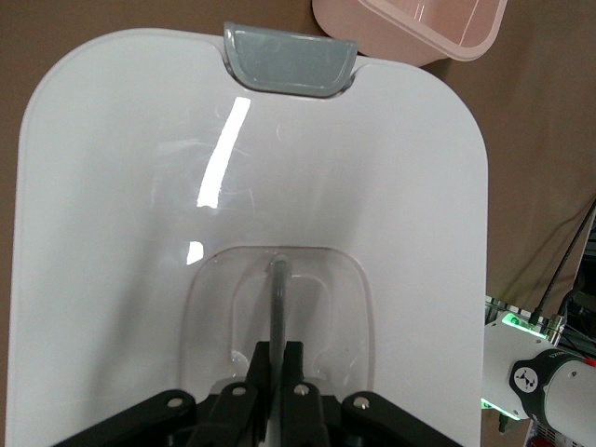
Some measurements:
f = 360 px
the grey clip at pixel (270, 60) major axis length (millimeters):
56
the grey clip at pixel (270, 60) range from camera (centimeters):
15.9
